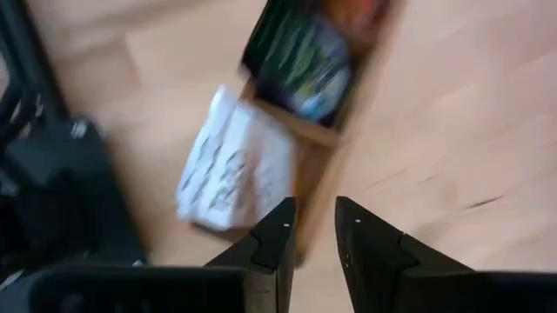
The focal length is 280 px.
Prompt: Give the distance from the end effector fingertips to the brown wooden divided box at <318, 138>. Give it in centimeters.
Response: around 10.1 centimeters

